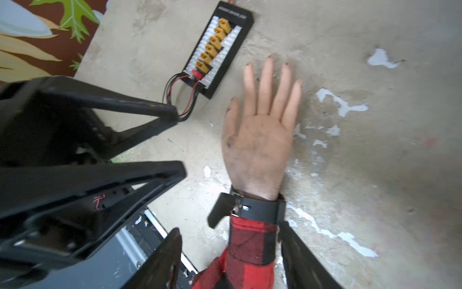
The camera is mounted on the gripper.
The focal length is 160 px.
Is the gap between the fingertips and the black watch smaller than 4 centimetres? no
